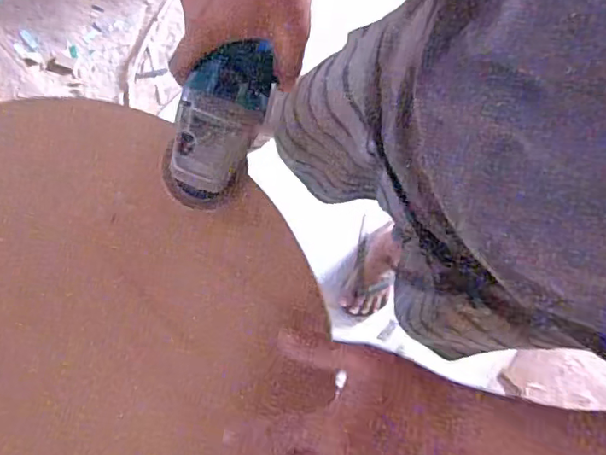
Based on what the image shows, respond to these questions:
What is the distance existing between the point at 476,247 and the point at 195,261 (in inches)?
9.44

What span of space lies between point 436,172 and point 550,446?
218 millimetres

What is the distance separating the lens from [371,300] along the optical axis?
4.430ft

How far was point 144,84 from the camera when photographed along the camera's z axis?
1.310 m

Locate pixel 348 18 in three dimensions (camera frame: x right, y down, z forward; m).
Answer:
(0.121, -0.563, 1.484)

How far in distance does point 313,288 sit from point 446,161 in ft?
0.524

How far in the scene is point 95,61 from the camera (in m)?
1.305

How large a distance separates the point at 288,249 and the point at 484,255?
16.2 cm

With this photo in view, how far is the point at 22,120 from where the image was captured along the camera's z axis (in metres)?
0.480

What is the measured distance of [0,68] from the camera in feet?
4.032

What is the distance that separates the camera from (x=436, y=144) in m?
0.508

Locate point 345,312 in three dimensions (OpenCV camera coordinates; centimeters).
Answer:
(8.7, 18.8, 133.4)

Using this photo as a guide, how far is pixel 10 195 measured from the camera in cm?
49.9

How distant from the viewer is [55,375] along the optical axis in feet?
1.640

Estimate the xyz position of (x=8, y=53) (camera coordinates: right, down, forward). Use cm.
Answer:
(-72.9, -43.0, 124.3)

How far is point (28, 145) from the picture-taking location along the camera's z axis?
19.25 inches

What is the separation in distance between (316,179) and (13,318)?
1.765 feet

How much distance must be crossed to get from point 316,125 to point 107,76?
794mm
